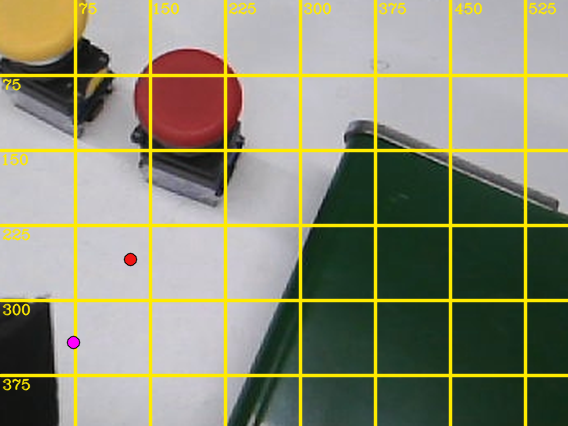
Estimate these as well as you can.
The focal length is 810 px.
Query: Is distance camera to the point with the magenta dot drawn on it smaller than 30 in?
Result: Yes.
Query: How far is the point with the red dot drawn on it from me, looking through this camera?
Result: 13.5 in.
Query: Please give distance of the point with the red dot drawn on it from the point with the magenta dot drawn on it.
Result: 1.6 in.
